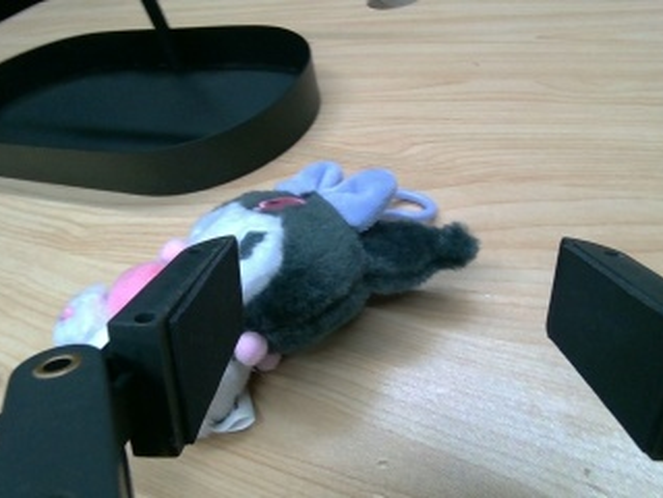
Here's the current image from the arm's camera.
- Does the photo show a doll? Return a boolean.
- True
- Checking: how far is the spot at (519, 123) from my camera right now, in mm?
- About 237 mm.
